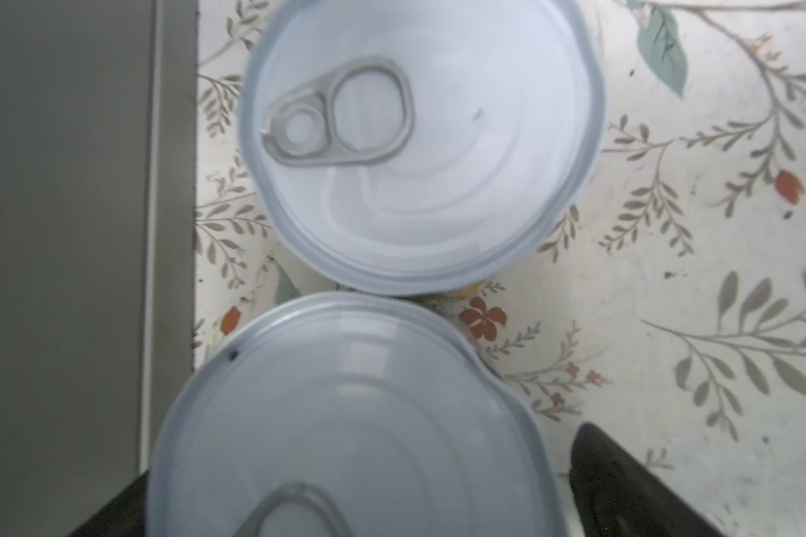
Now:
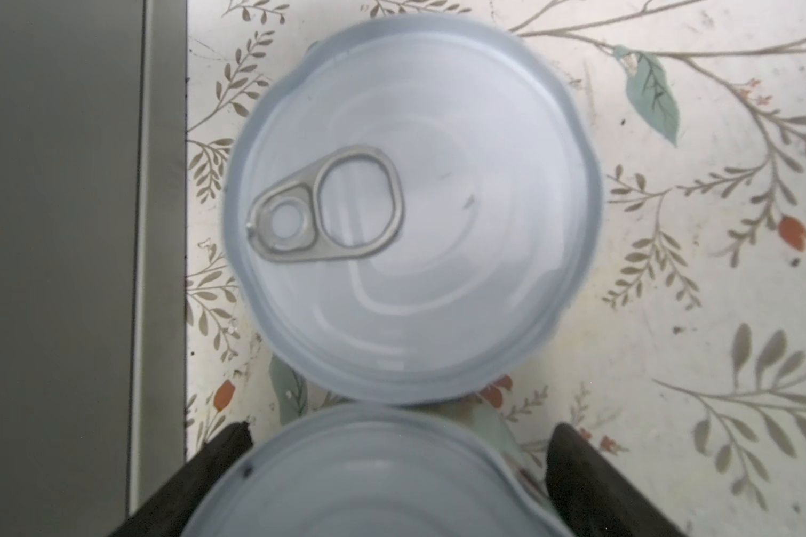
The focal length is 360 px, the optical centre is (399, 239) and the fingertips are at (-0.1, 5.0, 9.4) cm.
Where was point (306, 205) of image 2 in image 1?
[320, 113]
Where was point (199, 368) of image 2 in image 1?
[207, 294]
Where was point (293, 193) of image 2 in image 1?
[308, 101]
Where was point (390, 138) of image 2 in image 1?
[404, 51]
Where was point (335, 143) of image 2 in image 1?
[350, 54]
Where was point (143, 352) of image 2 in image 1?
[155, 273]
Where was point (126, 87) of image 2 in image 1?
[139, 14]
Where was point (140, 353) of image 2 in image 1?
[152, 274]
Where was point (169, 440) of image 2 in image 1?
[178, 359]
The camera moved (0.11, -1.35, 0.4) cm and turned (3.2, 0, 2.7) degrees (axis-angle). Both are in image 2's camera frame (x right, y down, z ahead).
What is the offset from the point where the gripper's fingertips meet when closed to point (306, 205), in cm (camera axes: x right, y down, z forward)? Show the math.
Match in image 1: (320, 113)
Lens distortion: small
With the camera's turn undone = (320, 113) rotated by (-3.2, 0, -2.7) degrees = (316, 139)
Shift in y = 139 - 205 = -66 px
Pixels from centre = 139 - 239 = -100 px
Depth = (focal length * move down - pixels from centre * move ahead) / shift = (360 * (-1.35) - (-100) * 0.4) / (-66) = (-486 - (-40)) / (-66) = -446 / (-66) = 6.8 cm
Right of the camera = (x - centre x) * depth / focal length = (306 - 399) * 6.8 / 360 = -1.8 cm
Down from the camera = (y - centre y) * depth / focal length = (205 - 239) * 6.8 / 360 = -0.6 cm
Offset = (right, down, depth) - fingertips = (-1.8, -0.6, 6.8) - (-0.1, 5.0, 9.4) = (-1.7, -5.6, -2.6) cm
Between the fingers? no
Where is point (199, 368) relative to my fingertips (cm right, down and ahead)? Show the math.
Match in image 1: (207, 294)
Lens distortion: small, but non-square pixels can throw off triangulation
Depth ~ 13.2 cm
Right of the camera ~ -7.3 cm
Down from the camera ~ 4.5 cm
Offset = (right, down, depth) - fingertips = (-7.3, 4.5, 13.2) - (-0.1, 5.0, 9.4) = (-7.2, -0.5, 3.8) cm
Between the fingers? no
